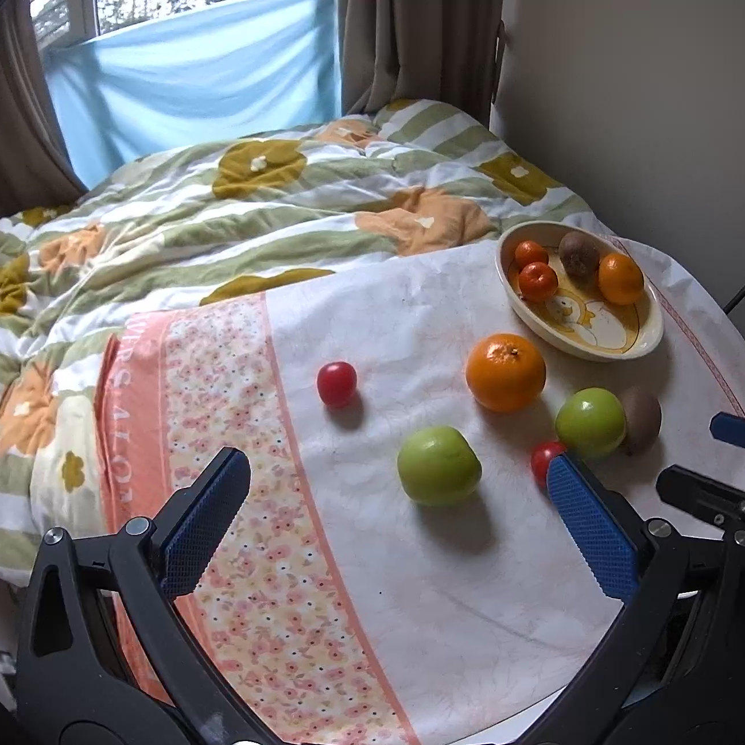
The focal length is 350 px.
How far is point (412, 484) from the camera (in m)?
0.199
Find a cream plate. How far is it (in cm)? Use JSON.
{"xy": [578, 322], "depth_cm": 32.2}
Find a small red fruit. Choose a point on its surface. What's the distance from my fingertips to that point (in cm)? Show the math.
Where the fingertips would meet: pixel (399, 443), depth ≈ 13.1 cm
Small red fruit: pixel (336, 381), depth ≈ 25.3 cm
Forward = object depth − fingertip depth = 25.3 − 13.1 = 12.2 cm
Right of the fingertips ≈ -4.6 cm
Down from the fingertips ≈ -1.2 cm
Total distance = √(forward² + right² + down²) = √(12.2² + (-4.6)² + (-1.2)²) = 13.1 cm
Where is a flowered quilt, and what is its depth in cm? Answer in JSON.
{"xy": [212, 221], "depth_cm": 65.2}
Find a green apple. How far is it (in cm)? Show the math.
Position in the image: (438, 467)
Edge pixels: (400, 479), (474, 454)
Apparent span = √((474 − 400)² + (479 − 454)²) = 78 px
Physical span ≈ 4.7 cm
Distance from the camera = focal length × physical span / apparent span = 350 × 4.7 / 78 = 21.1 cm
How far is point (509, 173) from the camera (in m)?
0.842
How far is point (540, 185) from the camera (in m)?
0.786
